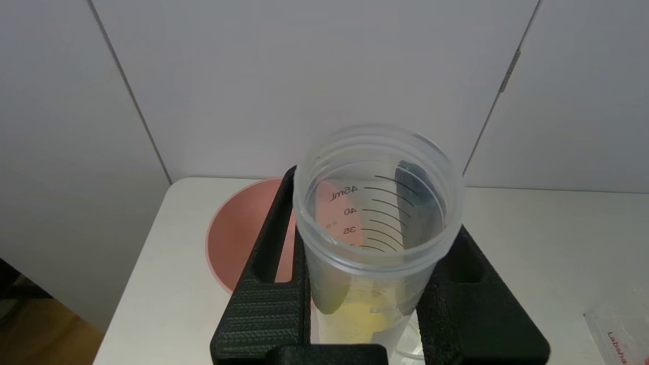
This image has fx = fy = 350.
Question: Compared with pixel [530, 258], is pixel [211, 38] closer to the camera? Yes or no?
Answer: yes

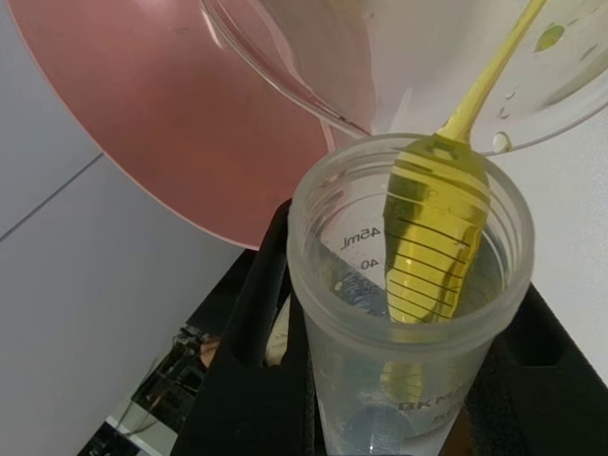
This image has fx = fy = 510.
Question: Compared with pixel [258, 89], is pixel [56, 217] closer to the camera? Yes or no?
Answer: no

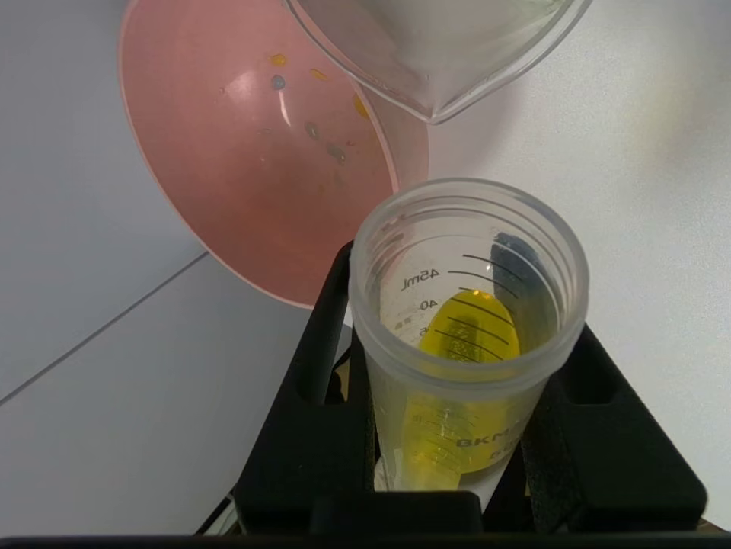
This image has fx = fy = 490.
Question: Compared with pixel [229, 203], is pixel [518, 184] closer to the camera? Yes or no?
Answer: yes

